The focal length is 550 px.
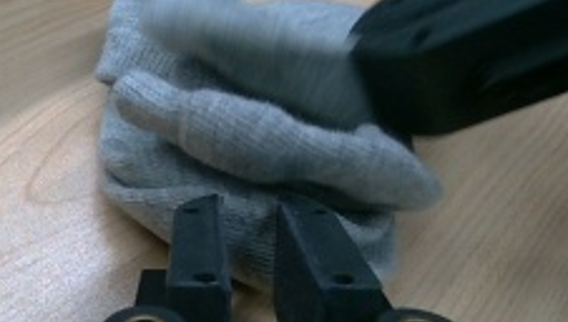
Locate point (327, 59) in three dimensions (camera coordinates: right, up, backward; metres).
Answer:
(0.008, 0.019, -0.108)

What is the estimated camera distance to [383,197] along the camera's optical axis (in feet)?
0.33

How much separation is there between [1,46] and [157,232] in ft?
0.26

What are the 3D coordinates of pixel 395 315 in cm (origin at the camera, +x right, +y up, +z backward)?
(1.4, -2.0, -7.0)

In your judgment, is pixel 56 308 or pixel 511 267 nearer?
pixel 56 308

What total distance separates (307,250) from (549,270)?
3.89 inches

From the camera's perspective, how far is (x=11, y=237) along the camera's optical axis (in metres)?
0.11

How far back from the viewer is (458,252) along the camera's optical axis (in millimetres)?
148

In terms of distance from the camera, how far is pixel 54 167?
12.7cm

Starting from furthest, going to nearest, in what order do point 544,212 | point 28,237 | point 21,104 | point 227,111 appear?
1. point 544,212
2. point 21,104
3. point 28,237
4. point 227,111

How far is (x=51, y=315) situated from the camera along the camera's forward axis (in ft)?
0.34

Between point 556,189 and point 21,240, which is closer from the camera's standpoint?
point 21,240

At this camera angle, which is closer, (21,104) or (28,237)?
(28,237)

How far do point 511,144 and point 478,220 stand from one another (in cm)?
3.8

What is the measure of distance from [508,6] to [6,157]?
10.9cm

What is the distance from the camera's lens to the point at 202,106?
0.306 feet

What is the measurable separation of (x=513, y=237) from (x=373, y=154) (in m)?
0.08

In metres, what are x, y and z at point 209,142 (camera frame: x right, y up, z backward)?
(-0.013, 0.003, -0.094)

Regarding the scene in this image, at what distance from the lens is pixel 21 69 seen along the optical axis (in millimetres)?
144

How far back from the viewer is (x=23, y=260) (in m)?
0.11

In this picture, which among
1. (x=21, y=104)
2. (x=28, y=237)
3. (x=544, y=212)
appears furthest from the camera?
(x=544, y=212)

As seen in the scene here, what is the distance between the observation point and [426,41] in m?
0.10

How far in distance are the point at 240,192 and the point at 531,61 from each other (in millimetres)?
52
